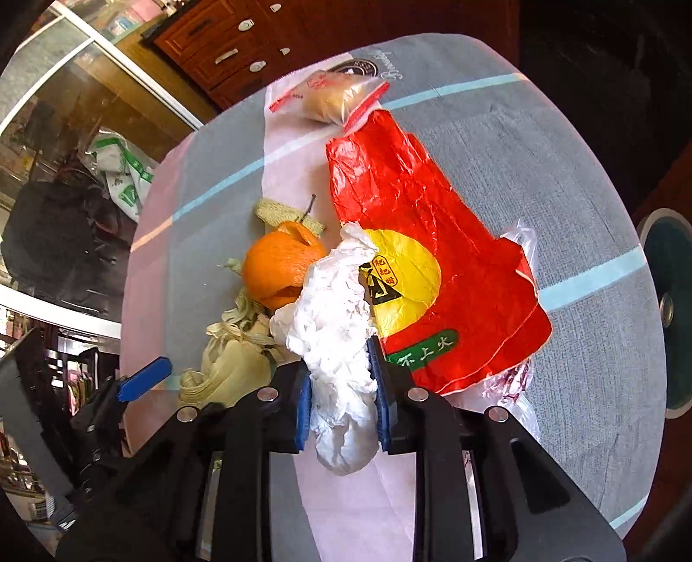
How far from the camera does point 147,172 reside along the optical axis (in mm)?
772

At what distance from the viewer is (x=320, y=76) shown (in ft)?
0.707

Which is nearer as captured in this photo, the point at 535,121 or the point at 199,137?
the point at 535,121

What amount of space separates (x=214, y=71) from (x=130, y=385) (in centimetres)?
132.2

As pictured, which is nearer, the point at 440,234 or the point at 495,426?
the point at 495,426

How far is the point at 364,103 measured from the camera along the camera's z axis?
21.4 cm

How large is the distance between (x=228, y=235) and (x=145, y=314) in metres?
0.163

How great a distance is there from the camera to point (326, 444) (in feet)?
0.277

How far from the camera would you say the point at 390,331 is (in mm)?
127

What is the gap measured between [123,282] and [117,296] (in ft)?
0.391

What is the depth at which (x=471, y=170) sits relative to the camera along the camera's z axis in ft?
0.549

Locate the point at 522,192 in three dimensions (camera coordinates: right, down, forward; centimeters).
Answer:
(12.6, -6.1, 14.9)

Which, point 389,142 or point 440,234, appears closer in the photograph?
point 440,234

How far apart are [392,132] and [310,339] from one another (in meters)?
0.151

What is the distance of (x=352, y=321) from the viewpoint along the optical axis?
10.9 cm

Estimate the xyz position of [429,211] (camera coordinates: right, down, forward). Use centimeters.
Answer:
(5.2, -4.1, 15.1)

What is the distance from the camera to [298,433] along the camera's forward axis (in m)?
0.067

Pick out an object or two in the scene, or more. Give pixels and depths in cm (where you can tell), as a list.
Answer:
- red bag [433,242]: 14.1 cm
- clear film bag [519,381]
